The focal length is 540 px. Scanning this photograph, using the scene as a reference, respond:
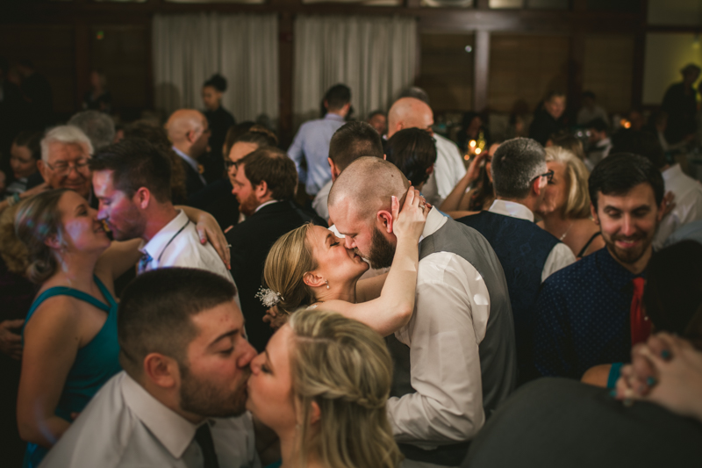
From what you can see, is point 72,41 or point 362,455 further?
point 72,41

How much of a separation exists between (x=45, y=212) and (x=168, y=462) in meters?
1.00

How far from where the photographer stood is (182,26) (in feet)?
27.8

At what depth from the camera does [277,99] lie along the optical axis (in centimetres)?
877

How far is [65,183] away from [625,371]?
2.96 metres

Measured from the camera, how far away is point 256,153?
9.04ft

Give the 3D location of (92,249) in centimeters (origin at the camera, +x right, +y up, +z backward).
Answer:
(-89, -5, -185)

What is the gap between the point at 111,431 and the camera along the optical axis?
1.15m

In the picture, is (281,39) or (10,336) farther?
(281,39)

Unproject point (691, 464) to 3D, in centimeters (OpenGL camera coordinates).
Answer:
(42, -28, -66)

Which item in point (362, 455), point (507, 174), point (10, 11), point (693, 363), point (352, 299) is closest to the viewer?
point (693, 363)

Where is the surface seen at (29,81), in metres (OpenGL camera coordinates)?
(-3.76, 1.78, -6.28)

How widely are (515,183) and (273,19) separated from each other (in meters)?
7.17

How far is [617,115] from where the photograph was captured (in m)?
8.87

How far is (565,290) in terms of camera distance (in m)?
1.73

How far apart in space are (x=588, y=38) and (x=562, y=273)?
8.54m

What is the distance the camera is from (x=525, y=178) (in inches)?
92.3

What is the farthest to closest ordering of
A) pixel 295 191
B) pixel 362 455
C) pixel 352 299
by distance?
pixel 295 191 > pixel 352 299 > pixel 362 455

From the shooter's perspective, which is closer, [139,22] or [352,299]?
[352,299]

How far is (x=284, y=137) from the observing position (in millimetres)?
8781

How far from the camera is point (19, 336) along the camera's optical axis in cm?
206

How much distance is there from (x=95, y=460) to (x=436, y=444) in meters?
0.85

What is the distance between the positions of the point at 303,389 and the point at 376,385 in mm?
150
